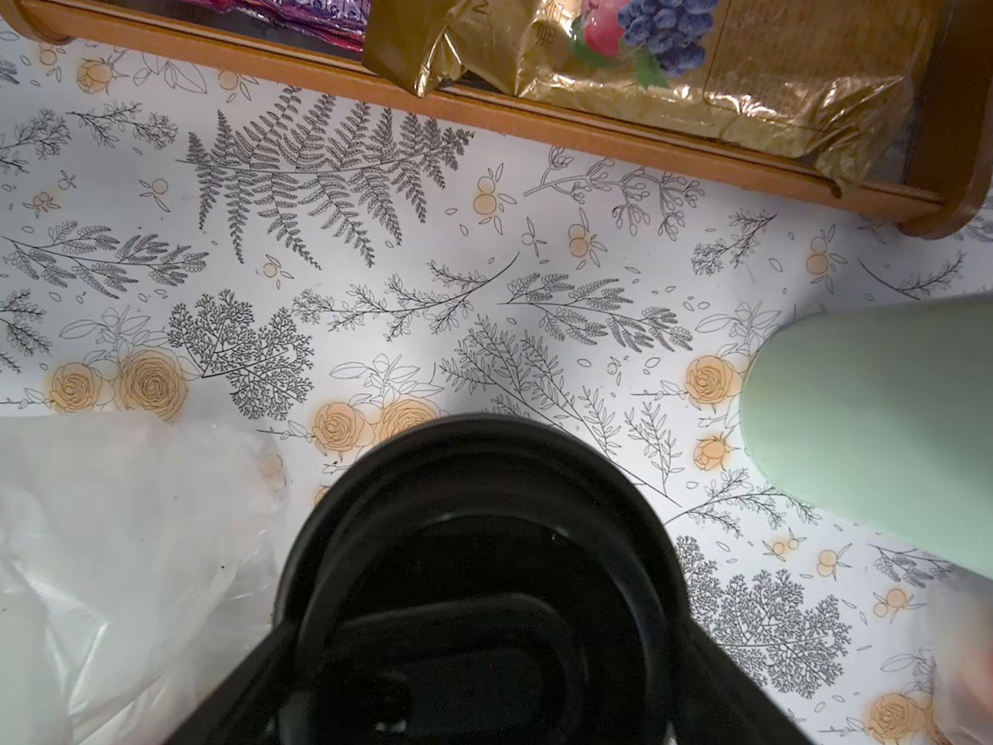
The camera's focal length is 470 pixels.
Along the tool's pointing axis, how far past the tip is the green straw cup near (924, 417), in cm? 7.8
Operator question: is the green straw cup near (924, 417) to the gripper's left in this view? No
